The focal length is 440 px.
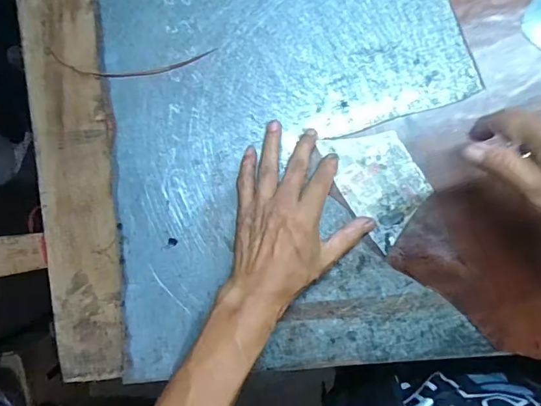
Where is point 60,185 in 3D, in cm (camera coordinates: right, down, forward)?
(-22.6, -1.9, 46.6)

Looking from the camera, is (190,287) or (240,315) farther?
(190,287)

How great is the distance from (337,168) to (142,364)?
0.277 meters

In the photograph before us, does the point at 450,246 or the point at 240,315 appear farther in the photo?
the point at 450,246

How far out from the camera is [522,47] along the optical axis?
1.362ft

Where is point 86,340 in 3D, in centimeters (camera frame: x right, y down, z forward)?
(-19.3, 14.4, 45.6)

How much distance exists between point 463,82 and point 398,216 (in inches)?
5.42

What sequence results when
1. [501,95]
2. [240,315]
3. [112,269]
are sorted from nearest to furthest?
[240,315]
[501,95]
[112,269]

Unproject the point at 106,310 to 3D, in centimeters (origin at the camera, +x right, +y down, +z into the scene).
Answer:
(-17.1, 11.2, 45.3)

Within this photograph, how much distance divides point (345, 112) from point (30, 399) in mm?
1177

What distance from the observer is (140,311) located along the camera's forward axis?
0.445m

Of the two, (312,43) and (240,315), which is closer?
(240,315)

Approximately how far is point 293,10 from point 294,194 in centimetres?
19.3

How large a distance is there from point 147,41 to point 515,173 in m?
0.360

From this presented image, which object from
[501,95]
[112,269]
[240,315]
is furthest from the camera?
[112,269]

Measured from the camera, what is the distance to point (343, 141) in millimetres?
435

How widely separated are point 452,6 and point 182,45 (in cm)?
26.4

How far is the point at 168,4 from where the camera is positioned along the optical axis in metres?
0.455

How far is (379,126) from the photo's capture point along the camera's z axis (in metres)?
0.431

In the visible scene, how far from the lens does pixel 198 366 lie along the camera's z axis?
339 millimetres

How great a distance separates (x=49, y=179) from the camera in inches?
18.36

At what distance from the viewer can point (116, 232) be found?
0.452 m

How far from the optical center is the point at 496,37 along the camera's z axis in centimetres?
41.9
